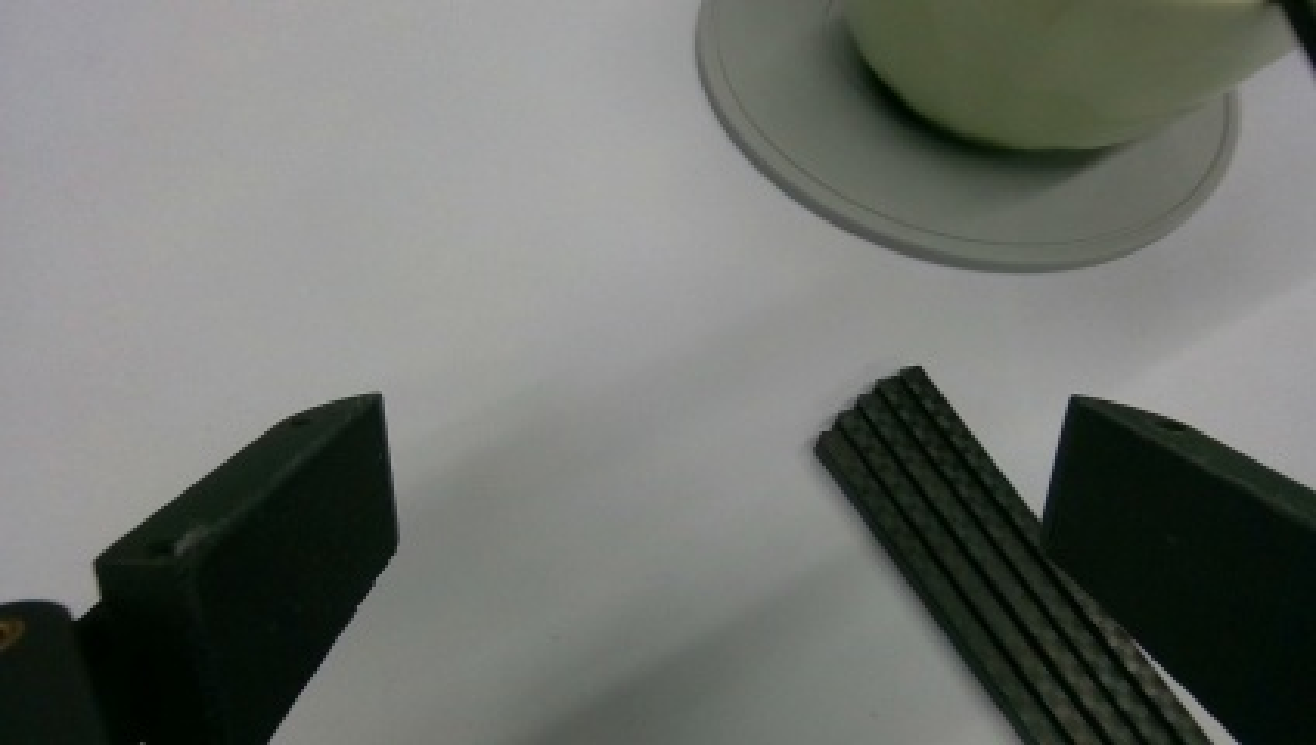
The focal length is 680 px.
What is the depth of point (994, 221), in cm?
17.5
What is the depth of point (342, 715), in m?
0.13
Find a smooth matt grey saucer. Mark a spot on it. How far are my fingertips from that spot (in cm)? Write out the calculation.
Where the fingertips would meet: pixel (715, 417), depth ≈ 11.4 cm
Smooth matt grey saucer: pixel (979, 209), depth ≈ 17.7 cm
Forward = object depth − fingertip depth = 17.7 − 11.4 = 6.3 cm
Right of the fingertips ≈ 7.5 cm
Down from the fingertips ≈ -5.1 cm
Distance = √(forward² + right² + down²) = √(6.3² + 7.5² + (-5.1)²) = 11.0 cm
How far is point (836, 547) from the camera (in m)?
0.14
